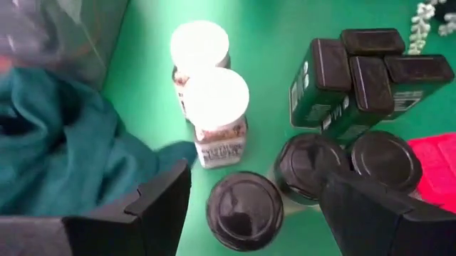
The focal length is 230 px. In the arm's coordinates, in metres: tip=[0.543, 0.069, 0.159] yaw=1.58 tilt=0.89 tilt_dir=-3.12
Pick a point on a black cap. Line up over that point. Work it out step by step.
Black cap: at (244, 210)
Where the gripper would land: (248, 188)
Error right in the image ≈ -0.003 m
Error up in the image ≈ -0.012 m
Image right, in the arm's axes = (cos(yaw), sin(yaw)) = (cos(1.58), sin(1.58)) = (-0.009, 1.000)
Image up, in the arm's axes = (-sin(yaw), cos(yaw)) = (-1.000, -0.009)
Move = error right × image right + error up × image up = -0.003 × (-0.009, 1.000) + (-0.012) × (-1.000, -0.009) = (0.012, -0.003) m
New position = tip + move = (0.543, 0.069) + (0.012, -0.003) = (0.555, 0.066) m
Length of the move = √(0.012² + (-0.003)²) = 0.012 m
Lined up to begin with (within 0.02 m)? 0.012 < 0.02, so yes
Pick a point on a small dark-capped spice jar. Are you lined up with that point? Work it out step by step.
Small dark-capped spice jar: at (311, 156)
Where the gripper would land: (248, 188)
Error right in the image ≈ 0.040 m
Error up in the image ≈ 0.020 m
Image right, in the arm's axes = (cos(yaw), sin(yaw)) = (cos(1.58), sin(1.58)) = (-0.009, 1.000)
Image up, in the arm's axes = (-sin(yaw), cos(yaw)) = (-1.000, -0.009)
Move = error right × image right + error up × image up = 0.040 × (-0.009, 1.000) + 0.020 × (-1.000, -0.009) = (-0.020, 0.040) m
New position = tip + move = (0.543, 0.069) + (-0.020, 0.040) = (0.523, 0.109) m
Length of the move = √((-0.020)² + 0.040²) = 0.045 m
Lined up (within 0.02 m)? 0.045 ≥ 0.02, so no
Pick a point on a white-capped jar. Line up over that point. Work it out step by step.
White-capped jar: at (216, 95)
Where the gripper would land: (248, 188)
Error right in the image ≈ -0.020 m
Error up in the image ≈ 0.060 m
Image right, in the arm's axes = (cos(yaw), sin(yaw)) = (cos(1.58), sin(1.58)) = (-0.009, 1.000)
Image up, in the arm's axes = (-sin(yaw), cos(yaw)) = (-1.000, -0.009)
Move = error right × image right + error up × image up = -0.020 × (-0.009, 1.000) + 0.060 × (-1.000, -0.009) = (-0.060, -0.021) m
New position = tip + move = (0.543, 0.069) + (-0.060, -0.021) = (0.483, 0.048) m
Length of the move = √((-0.060)² + (-0.021)²) = 0.064 m
Lined up to begin with (within 0.02 m)? 0.064 ≥ 0.02, so no
